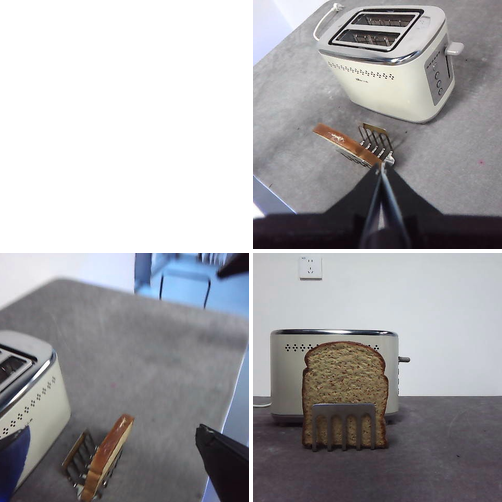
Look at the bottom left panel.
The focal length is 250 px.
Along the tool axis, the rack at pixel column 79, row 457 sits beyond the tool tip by 266 millimetres.
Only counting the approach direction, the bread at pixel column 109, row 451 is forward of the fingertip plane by 143 millimetres.
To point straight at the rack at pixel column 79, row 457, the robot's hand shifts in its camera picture down.
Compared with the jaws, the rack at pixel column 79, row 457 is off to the left.
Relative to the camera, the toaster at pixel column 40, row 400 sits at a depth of 379 millimetres.
